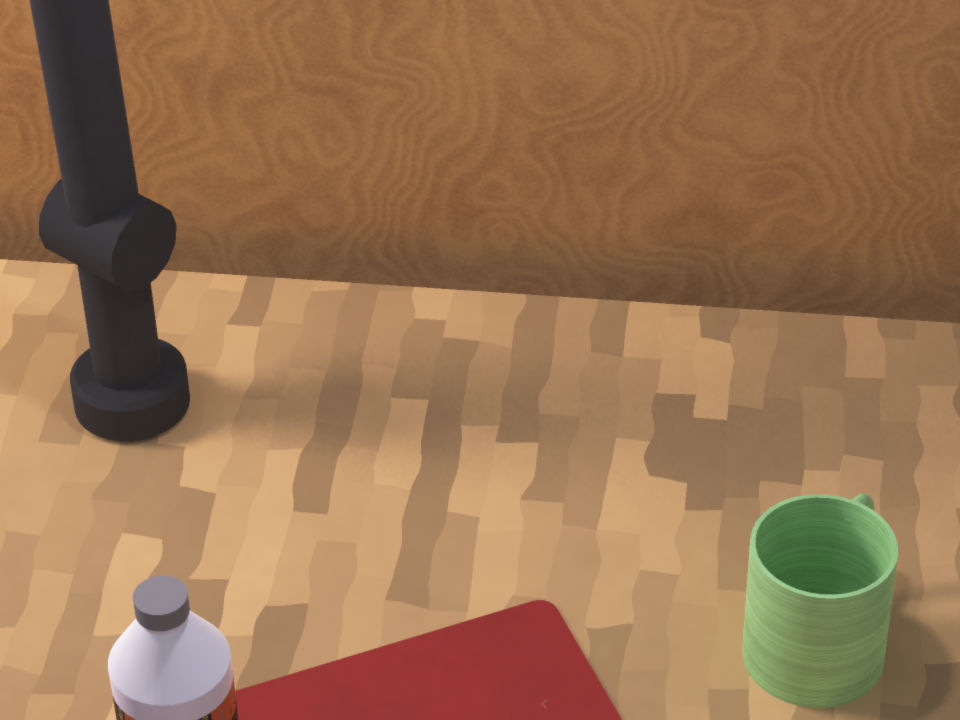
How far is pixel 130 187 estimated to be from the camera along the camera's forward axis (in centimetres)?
163.3

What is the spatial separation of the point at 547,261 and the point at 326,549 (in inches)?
13.17

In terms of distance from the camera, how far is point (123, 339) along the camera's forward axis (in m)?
1.700

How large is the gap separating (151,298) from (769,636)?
0.476m

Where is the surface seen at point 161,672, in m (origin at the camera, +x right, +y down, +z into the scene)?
(-0.175, 0.171, 1.400)

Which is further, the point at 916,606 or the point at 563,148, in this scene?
the point at 563,148

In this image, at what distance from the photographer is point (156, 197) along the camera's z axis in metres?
1.894

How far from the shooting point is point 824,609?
4.905 ft

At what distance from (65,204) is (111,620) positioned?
0.884ft

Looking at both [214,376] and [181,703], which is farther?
[214,376]

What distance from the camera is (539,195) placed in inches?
72.77

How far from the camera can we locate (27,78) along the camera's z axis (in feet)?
6.028

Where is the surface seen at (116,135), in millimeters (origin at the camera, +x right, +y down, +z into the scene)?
(-228, -141, 1599)

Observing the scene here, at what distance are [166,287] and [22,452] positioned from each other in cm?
19.4

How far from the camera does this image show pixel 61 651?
1597 mm

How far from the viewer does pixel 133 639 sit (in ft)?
4.614

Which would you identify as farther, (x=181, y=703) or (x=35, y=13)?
(x=35, y=13)
